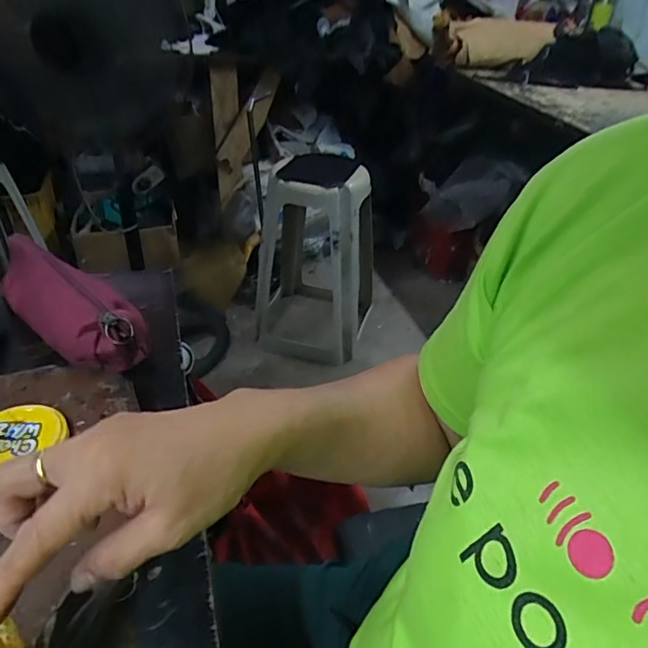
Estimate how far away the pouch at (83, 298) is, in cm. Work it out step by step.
Edges: (8, 241), (147, 355)
Physical size ≈ 18.0 cm
Size in the image = √((147 - 8)² + (355 - 241)²) = 180 px
Focal length ≈ 520 px
Distance from the camera = focal length · physical size / size in the image = 520 · 18.0 / 180 = 52.0 cm
